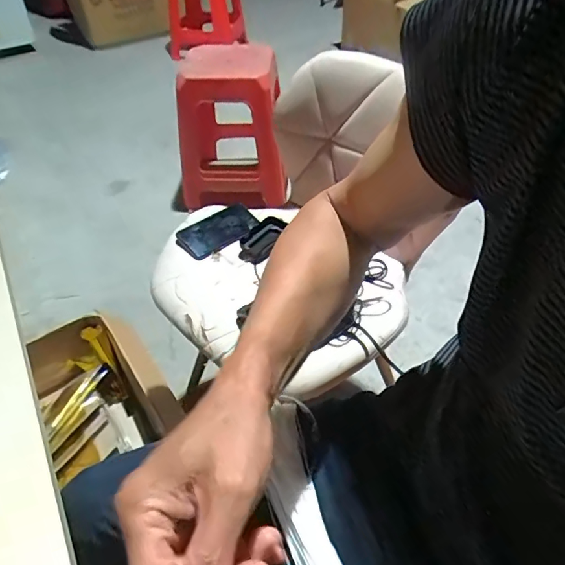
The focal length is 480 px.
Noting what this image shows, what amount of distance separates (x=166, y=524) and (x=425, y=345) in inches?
44.39

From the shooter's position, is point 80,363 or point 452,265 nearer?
point 80,363

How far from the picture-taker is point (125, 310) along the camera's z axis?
4.484 feet

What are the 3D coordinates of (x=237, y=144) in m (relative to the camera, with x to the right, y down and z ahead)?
(-0.166, -0.510, 1.757)

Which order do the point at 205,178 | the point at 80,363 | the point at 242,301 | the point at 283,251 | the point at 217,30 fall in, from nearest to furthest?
1. the point at 283,251
2. the point at 242,301
3. the point at 80,363
4. the point at 205,178
5. the point at 217,30

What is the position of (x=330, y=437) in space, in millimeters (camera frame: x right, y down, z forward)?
(48, 156, 480)

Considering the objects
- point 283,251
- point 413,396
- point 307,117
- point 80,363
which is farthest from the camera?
point 80,363

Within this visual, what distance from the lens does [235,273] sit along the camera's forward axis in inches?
33.80

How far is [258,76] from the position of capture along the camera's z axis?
142.1 centimetres

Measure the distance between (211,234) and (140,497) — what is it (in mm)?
710

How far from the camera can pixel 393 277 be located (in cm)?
84.6

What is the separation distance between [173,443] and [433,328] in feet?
3.702

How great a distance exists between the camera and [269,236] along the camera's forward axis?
927mm

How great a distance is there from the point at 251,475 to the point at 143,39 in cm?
273.7

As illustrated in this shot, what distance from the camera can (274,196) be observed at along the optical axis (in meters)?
1.769

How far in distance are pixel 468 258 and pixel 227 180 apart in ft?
2.699

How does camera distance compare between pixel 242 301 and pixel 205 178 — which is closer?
pixel 242 301

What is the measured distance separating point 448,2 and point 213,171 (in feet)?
4.462

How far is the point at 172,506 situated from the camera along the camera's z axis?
0.776 feet

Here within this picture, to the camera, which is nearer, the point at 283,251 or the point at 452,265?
the point at 283,251

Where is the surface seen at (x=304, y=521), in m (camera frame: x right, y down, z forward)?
(0.020, 0.215, 0.430)

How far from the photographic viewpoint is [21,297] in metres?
1.559

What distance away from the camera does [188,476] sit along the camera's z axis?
0.789 ft
